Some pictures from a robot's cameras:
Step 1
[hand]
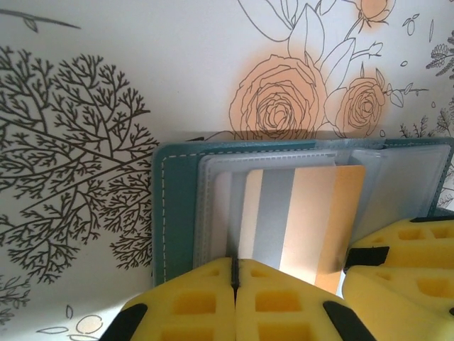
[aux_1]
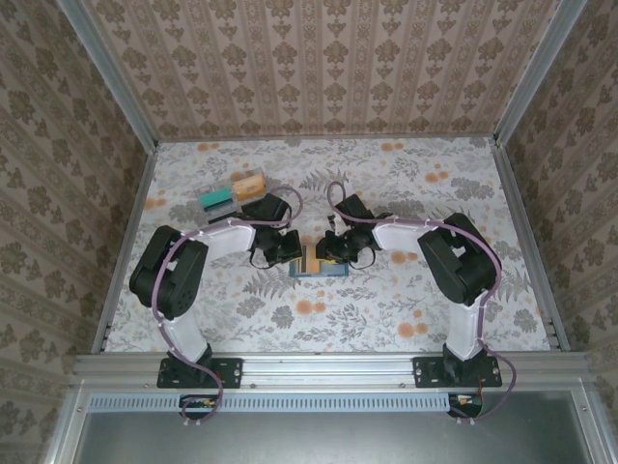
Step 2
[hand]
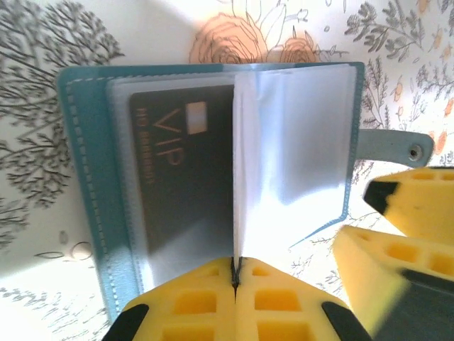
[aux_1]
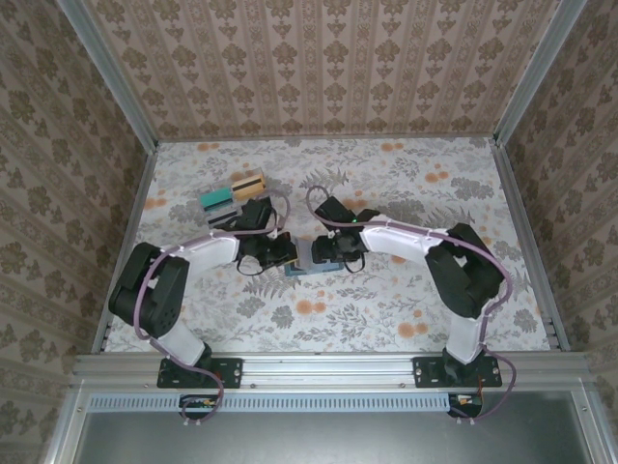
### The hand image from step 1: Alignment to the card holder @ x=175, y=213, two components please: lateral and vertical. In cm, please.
That's 1.8 cm left and 2.4 cm up.

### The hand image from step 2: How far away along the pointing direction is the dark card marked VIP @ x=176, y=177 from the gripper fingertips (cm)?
I'd say 2.3 cm.

